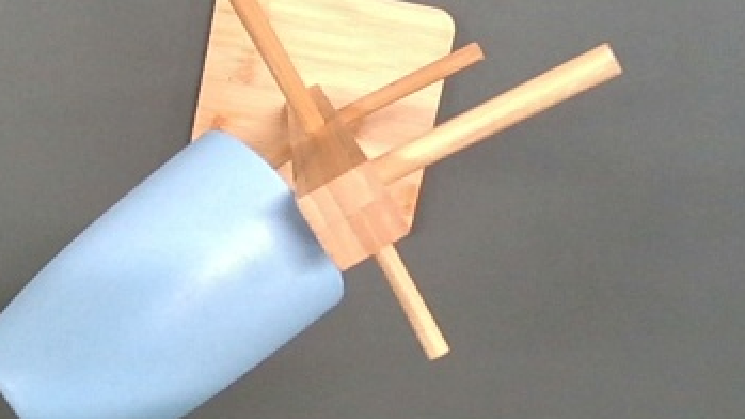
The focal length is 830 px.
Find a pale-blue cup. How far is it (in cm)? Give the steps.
Position in the image: (203, 270)
Opposite edges: (94, 223), (219, 389)
Apparent size = √((219 − 94)² + (389 − 223)²) = 208 px
Physical size ≈ 6.7 cm
Distance = focal length × physical size ÷ apparent size = 830 × 6.7 ÷ 208 = 26.7 cm
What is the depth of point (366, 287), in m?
0.594
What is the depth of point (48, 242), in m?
0.594
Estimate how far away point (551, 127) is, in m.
0.575
